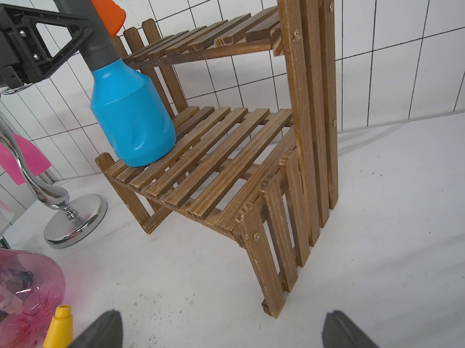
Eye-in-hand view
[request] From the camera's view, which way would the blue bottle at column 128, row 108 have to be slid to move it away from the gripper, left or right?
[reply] Left
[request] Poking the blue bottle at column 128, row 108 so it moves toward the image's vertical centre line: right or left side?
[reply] Left
